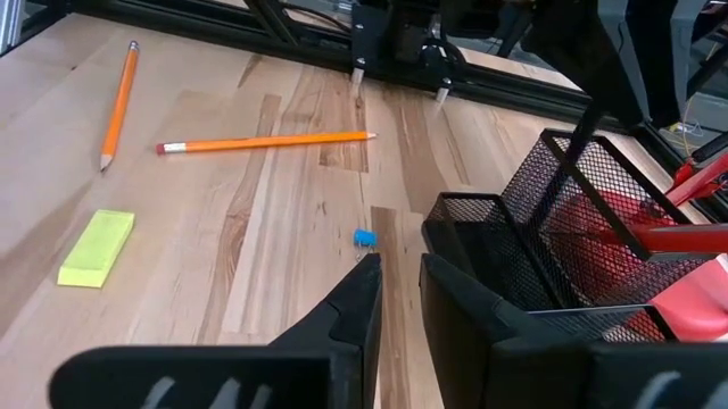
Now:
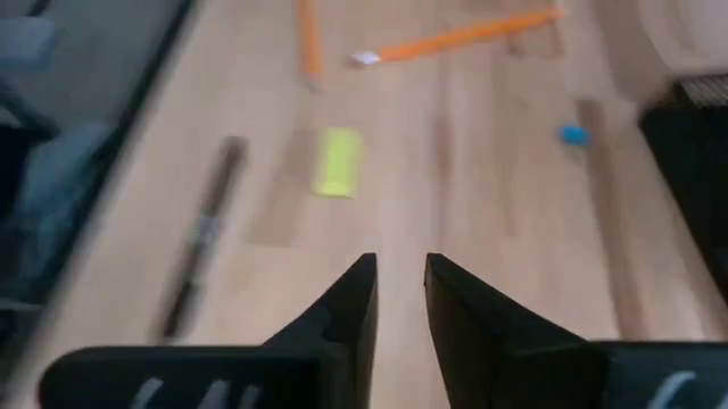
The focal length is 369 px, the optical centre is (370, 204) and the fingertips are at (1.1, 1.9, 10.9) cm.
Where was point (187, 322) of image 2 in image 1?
out of view
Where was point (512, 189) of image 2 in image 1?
[297, 285]
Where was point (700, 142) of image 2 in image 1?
[458, 248]
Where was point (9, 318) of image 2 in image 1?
out of view
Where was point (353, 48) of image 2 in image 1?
[162, 136]
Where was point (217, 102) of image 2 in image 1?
out of view
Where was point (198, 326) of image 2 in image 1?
out of view
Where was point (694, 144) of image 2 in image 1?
[454, 250]
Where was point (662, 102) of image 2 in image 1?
[432, 213]
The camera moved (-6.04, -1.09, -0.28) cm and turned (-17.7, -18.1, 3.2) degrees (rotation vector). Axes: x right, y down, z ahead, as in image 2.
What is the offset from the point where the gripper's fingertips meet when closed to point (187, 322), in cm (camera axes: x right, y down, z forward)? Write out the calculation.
Same point in image 1: out of view, so can't triangulate
Depth by eye ≈ 20.4 cm
Right of the camera = (x - centre x) · depth / focal length = (187 - 370) · 20.4 / 369 = -10.1 cm
Down from the camera = (y - centre y) · depth / focal length = (322 - 204) · 20.4 / 369 = 6.5 cm
Offset = (right, down, depth) - fingertips = (-10.1, 6.5, 20.4) - (1.1, 1.9, 10.9) = (-11.2, 4.6, 9.5) cm
If I closed now, would that point be between the fingertips? no
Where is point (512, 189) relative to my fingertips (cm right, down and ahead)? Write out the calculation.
Same point in image 1: (297, 285)
Lens distortion: small
With the camera's turn undone = (297, 285) rotated by (17.7, 18.1, -3.2) degrees = (417, 169)
Parallax in x = 417 - 512 = -95 px
Pixels from centre = 417 - 370 = 47 px
Depth = (focal length · move right - pixels from centre · move ahead) / parallax = (369 · (-6.04) - 47 · (-0.28)) / (-95) = (-2228.76 - (-13.16)) / (-95) = -2215.6 / (-95) = 23.3 cm
Right of the camera = (x - centre x) · depth / focal length = (512 - 370) · 23.3 / 369 = 9.0 cm
Down from the camera = (y - centre y) · depth / focal length = (189 - 204) · 23.3 / 369 = -0.9 cm
Offset = (right, down, depth) - fingertips = (9.0, -0.9, 23.3) - (1.1, 1.9, 10.9) = (7.9, -2.8, 12.4) cm
If I closed now, would that point be between the fingertips? no
